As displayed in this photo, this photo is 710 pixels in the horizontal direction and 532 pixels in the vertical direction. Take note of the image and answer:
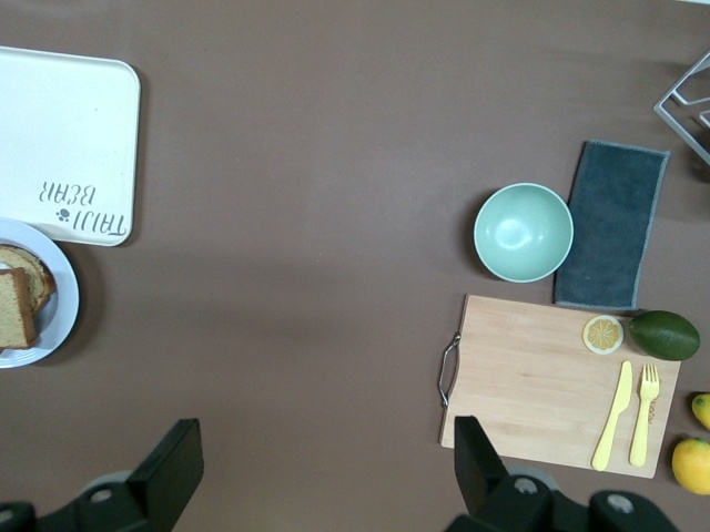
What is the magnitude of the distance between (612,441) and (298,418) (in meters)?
0.476

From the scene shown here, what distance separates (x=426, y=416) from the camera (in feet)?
2.145

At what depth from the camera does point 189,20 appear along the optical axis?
0.606 metres

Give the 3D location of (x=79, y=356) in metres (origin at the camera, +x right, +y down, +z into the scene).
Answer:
(-0.434, 0.139, 0.663)

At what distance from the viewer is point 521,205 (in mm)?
600

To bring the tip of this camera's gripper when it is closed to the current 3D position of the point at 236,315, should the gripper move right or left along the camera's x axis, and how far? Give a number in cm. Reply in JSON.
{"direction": "left", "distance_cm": 17.1}

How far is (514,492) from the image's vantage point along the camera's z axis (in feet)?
0.333

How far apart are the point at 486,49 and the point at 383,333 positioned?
0.432 metres

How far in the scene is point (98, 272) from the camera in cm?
64.9

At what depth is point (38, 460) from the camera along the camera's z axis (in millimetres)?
680

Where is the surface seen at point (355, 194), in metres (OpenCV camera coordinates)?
(-0.003, -0.106, 0.624)

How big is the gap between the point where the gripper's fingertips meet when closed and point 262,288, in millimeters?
496

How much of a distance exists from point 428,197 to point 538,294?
0.711 ft

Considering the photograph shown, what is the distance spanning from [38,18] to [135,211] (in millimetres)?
303

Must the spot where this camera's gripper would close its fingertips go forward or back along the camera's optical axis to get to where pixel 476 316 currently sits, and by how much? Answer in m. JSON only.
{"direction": "forward", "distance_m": 0.464}

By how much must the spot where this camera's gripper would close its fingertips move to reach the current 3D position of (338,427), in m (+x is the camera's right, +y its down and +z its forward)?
(-0.018, 0.187, 0.496)

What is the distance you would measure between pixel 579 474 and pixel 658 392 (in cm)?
17.0

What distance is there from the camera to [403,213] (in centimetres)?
62.6

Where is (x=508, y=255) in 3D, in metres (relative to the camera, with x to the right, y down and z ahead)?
(0.216, -0.017, 0.614)

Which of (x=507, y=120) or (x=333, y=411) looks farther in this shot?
(x=333, y=411)

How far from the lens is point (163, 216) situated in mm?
636

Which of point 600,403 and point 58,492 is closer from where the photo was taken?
point 600,403

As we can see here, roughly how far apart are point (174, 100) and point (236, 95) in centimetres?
9.2

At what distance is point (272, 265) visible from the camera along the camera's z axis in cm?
63.8

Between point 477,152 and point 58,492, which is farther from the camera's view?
point 58,492
